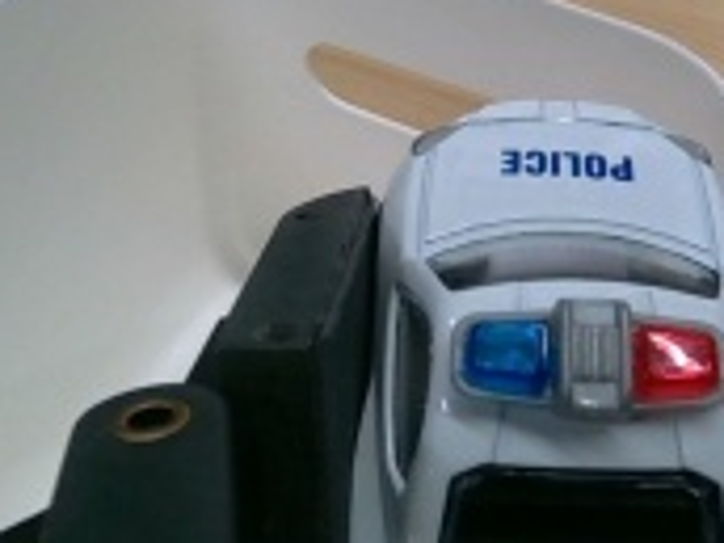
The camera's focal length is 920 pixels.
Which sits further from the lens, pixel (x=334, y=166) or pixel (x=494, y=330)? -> pixel (x=334, y=166)
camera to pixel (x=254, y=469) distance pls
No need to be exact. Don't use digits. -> seventy millimetres
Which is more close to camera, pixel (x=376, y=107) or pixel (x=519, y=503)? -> pixel (x=519, y=503)
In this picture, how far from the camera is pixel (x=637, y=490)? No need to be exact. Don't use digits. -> sixty-eight millimetres
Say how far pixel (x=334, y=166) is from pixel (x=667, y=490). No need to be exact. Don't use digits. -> two hundred twenty-seven millimetres
